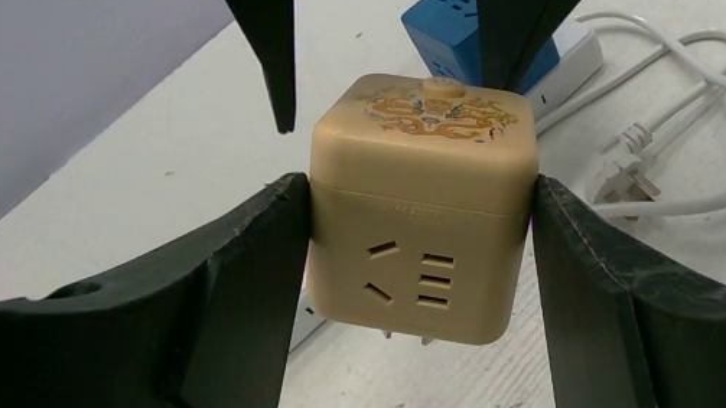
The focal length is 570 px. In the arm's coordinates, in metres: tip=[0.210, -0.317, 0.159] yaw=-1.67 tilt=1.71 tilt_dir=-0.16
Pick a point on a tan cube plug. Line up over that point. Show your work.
Tan cube plug: at (422, 170)
Where the gripper would land: (422, 190)
Error right in the picture ≈ 0.006 m
Error up in the picture ≈ -0.007 m (measured parallel to the ground, though from here the point appears above the landing spot)
Picture right, in the arm's axes = (cos(yaw), sin(yaw)) = (cos(-1.67), sin(-1.67)) = (-0.099, -0.995)
Picture up, in the arm's axes = (-sin(yaw), cos(yaw)) = (0.995, -0.099)
Move = error right × picture right + error up × picture up = 0.006 × (-0.099, -0.995) + (-0.007) × (0.995, -0.099) = (-0.008, -0.005) m
Target = tip + move = (0.210, -0.317) + (-0.008, -0.005) = (0.202, -0.322) m
Length of the move = √((-0.008)² + (-0.005)²) = 0.009 m
Already lined up (within 0.02 m)? 0.009 < 0.02, so yes
